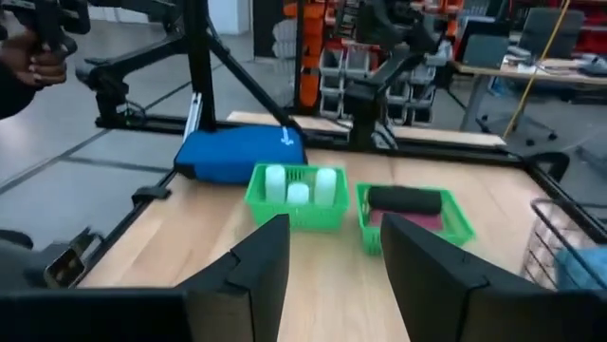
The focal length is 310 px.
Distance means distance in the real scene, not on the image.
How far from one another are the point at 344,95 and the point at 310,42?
1.992m

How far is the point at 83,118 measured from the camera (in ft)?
8.918

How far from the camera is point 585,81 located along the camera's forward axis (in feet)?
6.125

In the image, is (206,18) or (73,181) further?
(73,181)

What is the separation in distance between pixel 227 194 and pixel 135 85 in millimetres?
3532

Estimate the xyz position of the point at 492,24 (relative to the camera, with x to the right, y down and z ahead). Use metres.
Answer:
(1.135, -0.897, 1.831)

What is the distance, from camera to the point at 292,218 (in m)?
0.450

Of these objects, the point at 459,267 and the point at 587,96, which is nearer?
the point at 459,267

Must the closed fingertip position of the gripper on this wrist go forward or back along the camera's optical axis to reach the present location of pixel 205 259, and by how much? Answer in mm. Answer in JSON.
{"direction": "forward", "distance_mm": 302}

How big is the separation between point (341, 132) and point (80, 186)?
1863mm

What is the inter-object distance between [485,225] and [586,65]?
2.385m

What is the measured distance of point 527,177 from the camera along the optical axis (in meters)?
0.640

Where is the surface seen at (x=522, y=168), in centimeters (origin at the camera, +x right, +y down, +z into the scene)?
(47.9, -0.9, 66.8)

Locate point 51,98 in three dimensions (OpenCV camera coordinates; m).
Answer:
(-2.600, -0.760, 3.095)

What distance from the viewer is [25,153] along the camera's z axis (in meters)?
2.147

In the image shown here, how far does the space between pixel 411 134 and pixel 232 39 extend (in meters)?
4.767

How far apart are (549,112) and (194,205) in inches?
167.67

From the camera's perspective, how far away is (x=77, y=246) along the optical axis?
370mm

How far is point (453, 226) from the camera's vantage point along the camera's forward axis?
0.433 metres

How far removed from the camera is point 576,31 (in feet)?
8.600

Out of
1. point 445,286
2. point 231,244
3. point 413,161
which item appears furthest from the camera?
point 413,161

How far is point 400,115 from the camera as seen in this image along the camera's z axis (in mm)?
2264

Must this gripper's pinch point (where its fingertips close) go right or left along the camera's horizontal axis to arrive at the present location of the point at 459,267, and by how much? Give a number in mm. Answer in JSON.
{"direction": "right", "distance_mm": 23}

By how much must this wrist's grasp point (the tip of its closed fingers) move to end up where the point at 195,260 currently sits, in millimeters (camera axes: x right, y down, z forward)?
(-157, 100, 299)

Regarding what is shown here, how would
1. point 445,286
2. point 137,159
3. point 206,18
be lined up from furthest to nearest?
1. point 137,159
2. point 206,18
3. point 445,286

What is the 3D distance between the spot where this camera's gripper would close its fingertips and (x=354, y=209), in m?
0.421

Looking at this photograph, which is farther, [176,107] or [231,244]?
[176,107]
